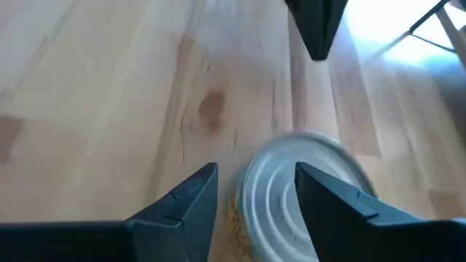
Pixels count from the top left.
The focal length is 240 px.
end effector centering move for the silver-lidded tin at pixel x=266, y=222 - right by 0.7 cm and down by 4.7 cm
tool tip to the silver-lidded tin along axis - 1.9 cm
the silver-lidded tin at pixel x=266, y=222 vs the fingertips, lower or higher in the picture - lower
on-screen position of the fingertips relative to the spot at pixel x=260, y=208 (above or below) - above
